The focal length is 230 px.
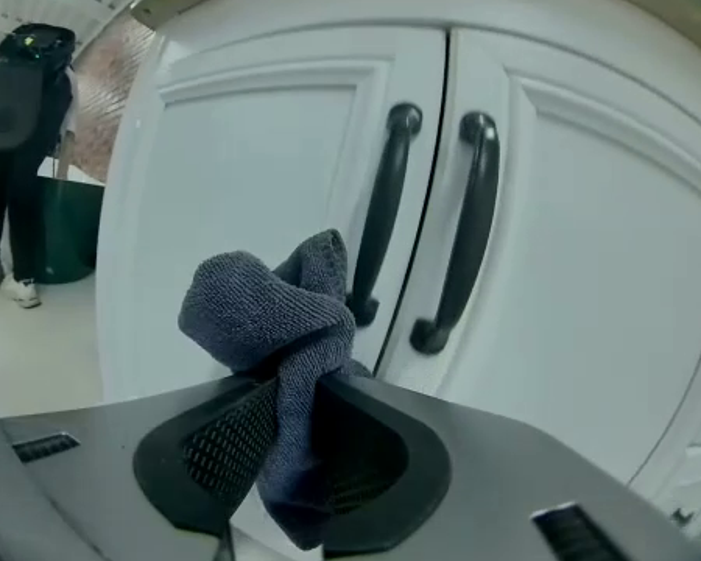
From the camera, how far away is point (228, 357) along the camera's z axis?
3.26 inches

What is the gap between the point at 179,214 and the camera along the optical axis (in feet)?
0.522

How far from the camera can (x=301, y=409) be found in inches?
3.65

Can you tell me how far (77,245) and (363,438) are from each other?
155.7 centimetres

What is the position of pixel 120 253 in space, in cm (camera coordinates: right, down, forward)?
(-25.7, -2.4, 18.7)

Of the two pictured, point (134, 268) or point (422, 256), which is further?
point (134, 268)

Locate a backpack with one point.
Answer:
(21, 136)

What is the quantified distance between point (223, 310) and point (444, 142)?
0.132 meters

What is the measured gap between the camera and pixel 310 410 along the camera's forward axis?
0.310 feet

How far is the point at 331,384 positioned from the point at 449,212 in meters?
0.097

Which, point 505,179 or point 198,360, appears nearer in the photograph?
point 505,179

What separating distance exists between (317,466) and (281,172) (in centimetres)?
16.4

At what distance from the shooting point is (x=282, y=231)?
14.1cm

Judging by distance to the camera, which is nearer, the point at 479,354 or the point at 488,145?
the point at 488,145

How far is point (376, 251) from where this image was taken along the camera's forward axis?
0.359 ft

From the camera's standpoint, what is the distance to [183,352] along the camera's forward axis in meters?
0.180

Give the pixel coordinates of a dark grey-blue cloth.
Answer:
(276,323)

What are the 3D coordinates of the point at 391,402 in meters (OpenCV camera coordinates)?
(0.015, 0.042, 0.079)

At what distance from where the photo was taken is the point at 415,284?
12.4cm
